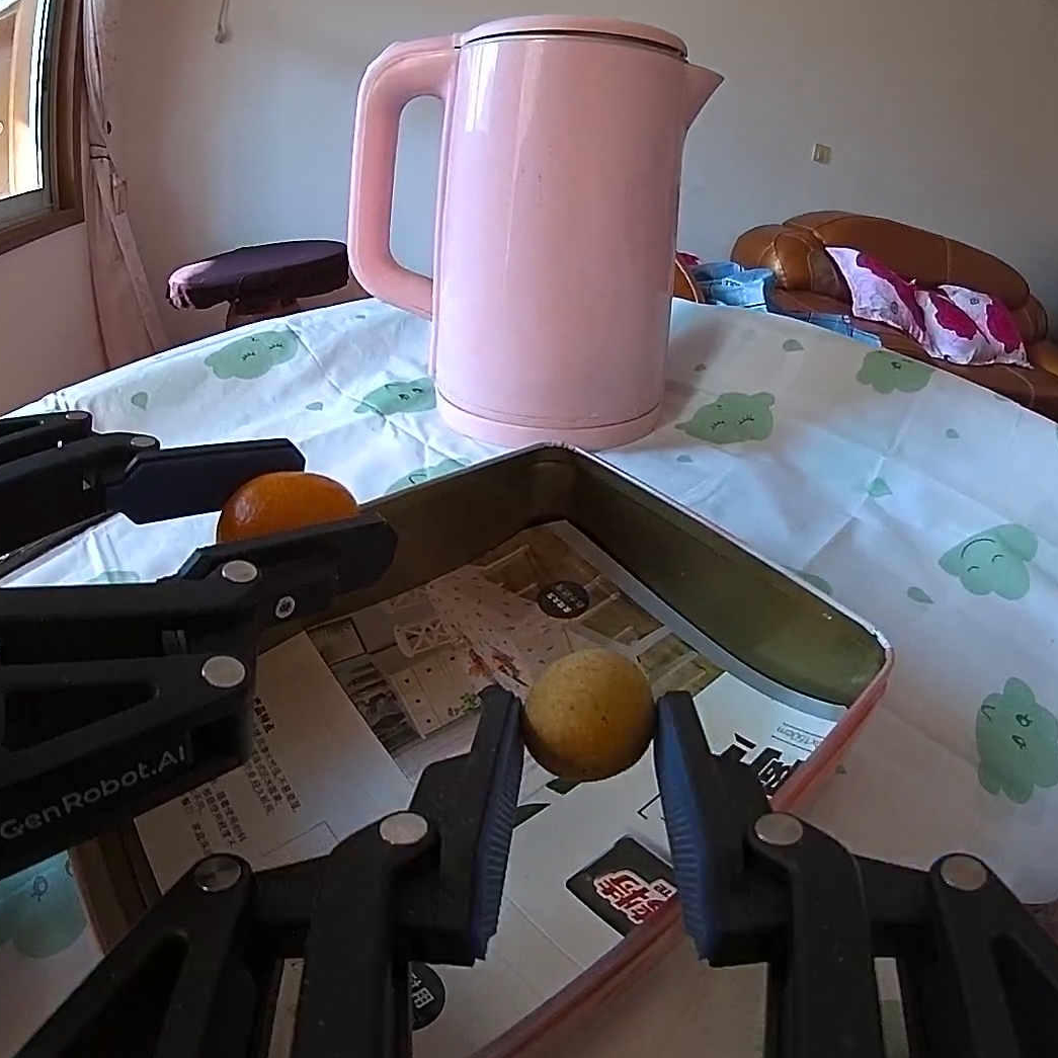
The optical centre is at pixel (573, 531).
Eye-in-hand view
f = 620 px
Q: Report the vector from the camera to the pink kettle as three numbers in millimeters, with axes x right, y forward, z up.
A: (-8, 240, 200)
